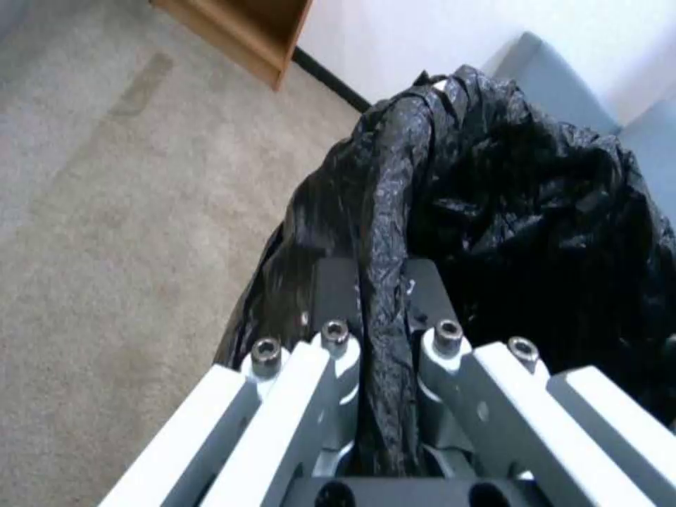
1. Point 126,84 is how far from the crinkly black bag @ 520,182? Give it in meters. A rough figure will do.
around 0.78 m
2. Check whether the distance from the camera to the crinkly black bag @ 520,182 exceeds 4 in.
yes
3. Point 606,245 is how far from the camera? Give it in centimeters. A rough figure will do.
around 20 cm
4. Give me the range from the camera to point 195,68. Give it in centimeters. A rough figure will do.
around 90 cm
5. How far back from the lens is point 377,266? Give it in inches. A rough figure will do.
around 4 in
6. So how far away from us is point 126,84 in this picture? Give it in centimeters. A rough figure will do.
around 70 cm
